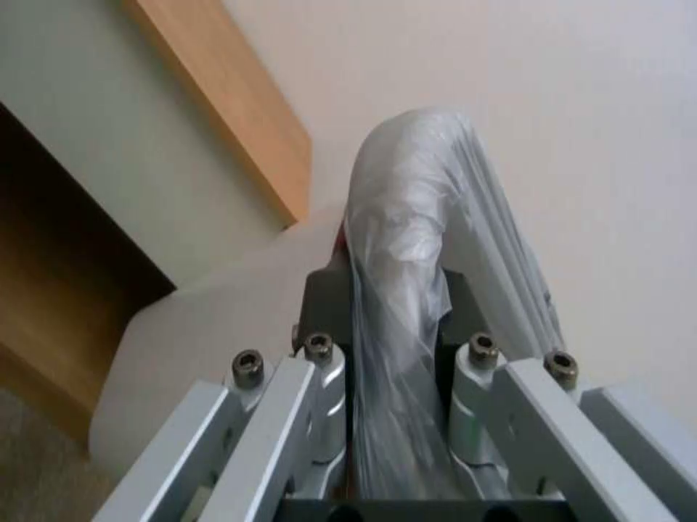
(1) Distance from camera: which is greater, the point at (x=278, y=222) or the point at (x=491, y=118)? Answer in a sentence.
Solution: The point at (x=491, y=118) is farther.
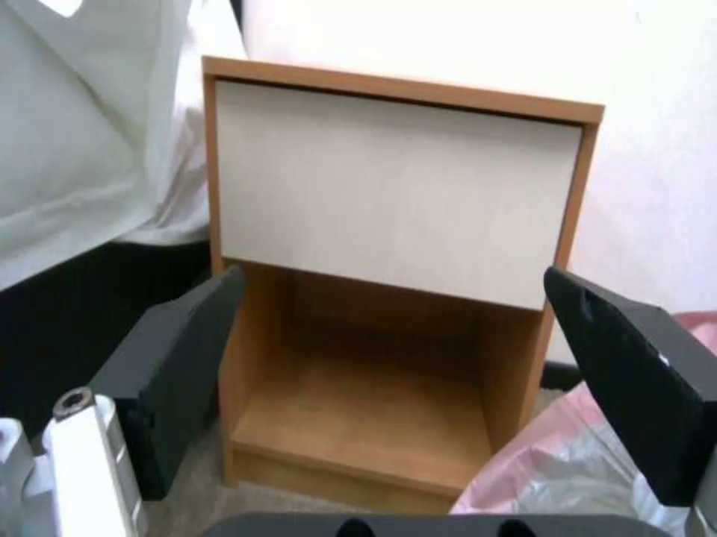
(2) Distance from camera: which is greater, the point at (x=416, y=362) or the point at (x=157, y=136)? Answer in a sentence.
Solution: The point at (x=416, y=362) is farther.
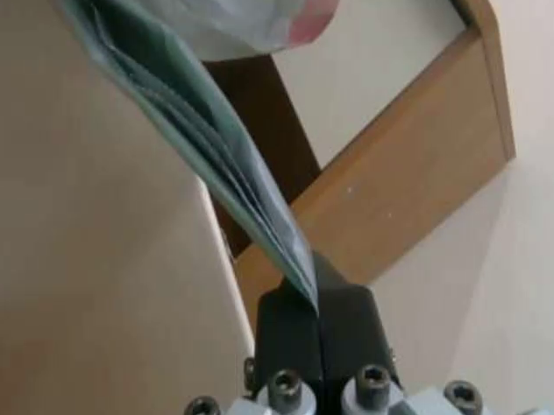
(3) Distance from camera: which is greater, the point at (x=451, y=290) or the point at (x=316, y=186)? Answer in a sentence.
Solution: The point at (x=451, y=290) is farther.
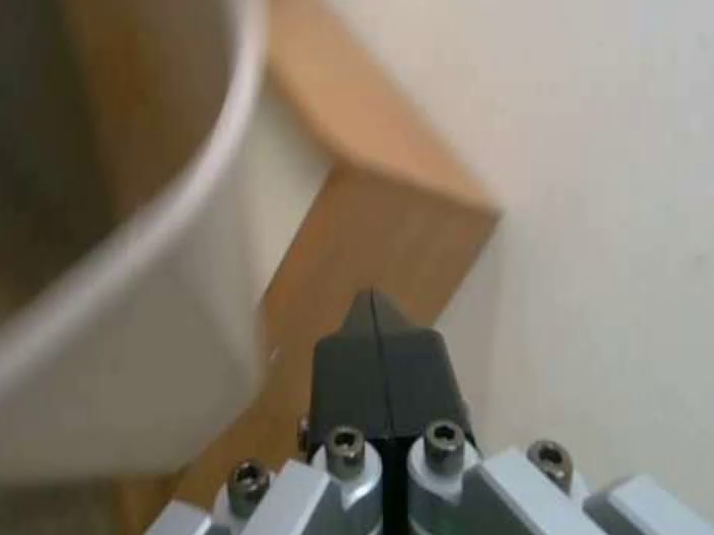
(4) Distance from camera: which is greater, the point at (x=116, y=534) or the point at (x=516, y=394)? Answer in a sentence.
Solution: The point at (x=516, y=394) is farther.
